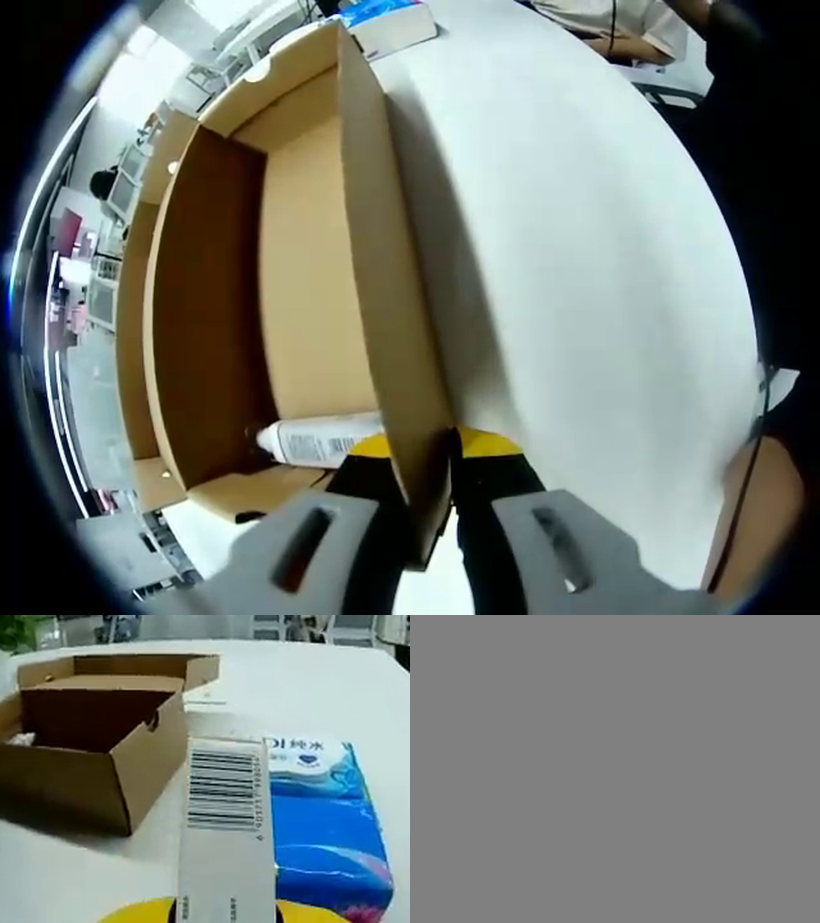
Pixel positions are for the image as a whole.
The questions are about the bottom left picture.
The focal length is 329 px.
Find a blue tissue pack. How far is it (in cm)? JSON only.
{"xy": [319, 826], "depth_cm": 22.2}
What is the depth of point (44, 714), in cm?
46.9
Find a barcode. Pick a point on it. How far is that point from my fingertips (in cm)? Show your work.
Where the fingertips would meet: pixel (238, 888), depth ≈ 12.8 cm
Barcode: pixel (225, 789), depth ≈ 10.0 cm
Forward = object depth - fingertip depth = 10.0 - 12.8 = -2.8 cm
Right of the fingertips ≈ -0.7 cm
Down from the fingertips ≈ -4.5 cm
Total distance = √(forward² + right² + down²) = √((-2.8)² + (-0.7)² + (-4.5)²) = 5.3 cm
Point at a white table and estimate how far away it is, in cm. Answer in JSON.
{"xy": [33, 889], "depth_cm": 24.7}
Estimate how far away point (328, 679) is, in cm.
69.0
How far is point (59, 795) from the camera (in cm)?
31.1
